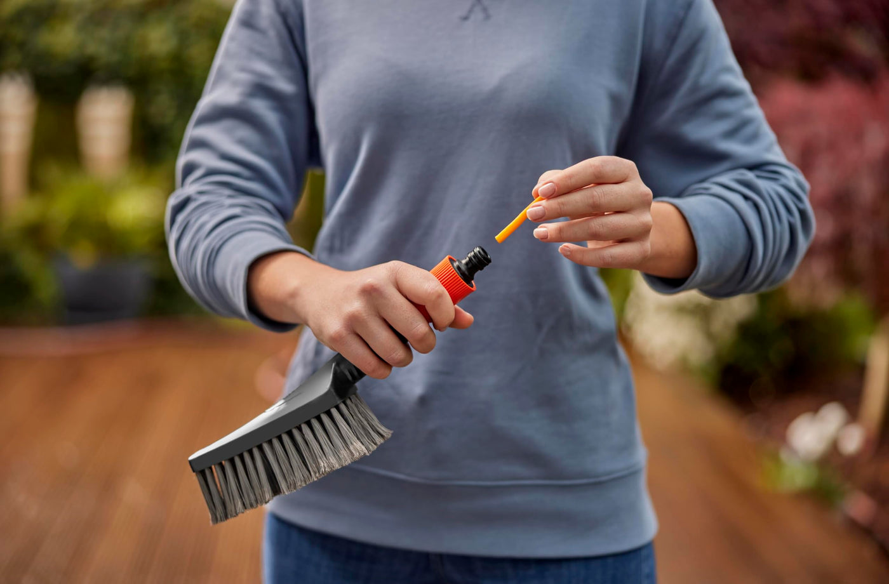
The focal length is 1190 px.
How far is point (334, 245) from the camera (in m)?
1.053
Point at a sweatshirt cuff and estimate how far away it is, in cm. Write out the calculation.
Pixel: (709, 244)
Endpoints: (698, 289), (720, 197)
Size in pixels = √((720 - 698)² + (289 - 197)²) = 95 px
True size ≈ 7.7 cm
Depth = focal length × true size / size in pixels = 1190 × 7.7 / 95 = 96.5 cm
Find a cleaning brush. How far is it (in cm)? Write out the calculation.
Pixel: (306, 426)
Endpoints: (210, 511), (490, 260)
Size in pixels = √((490 - 210)² + (511 - 260)²) = 376 px
True size ≈ 29.9 cm
Depth = focal length × true size / size in pixels = 1190 × 29.9 / 376 = 94.6 cm
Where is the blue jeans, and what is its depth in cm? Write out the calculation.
Pixel: (430, 569)
Endpoints: (262, 553), (655, 574)
Size in pixels = √((655 - 262)² + (574 - 553)²) = 394 px
True size ≈ 33.7 cm
Depth = focal length × true size / size in pixels = 1190 × 33.7 / 394 = 101.8 cm
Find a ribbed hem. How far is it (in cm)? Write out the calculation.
Pixel: (477, 515)
Endpoints: (268, 506), (655, 520)
Size in pixels = √((655 - 268)² + (520 - 506)²) = 387 px
True size ≈ 32.6 cm
Depth = focal length × true size / size in pixels = 1190 × 32.6 / 387 = 100.2 cm
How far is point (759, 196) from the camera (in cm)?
100.7
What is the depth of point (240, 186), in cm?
103.1
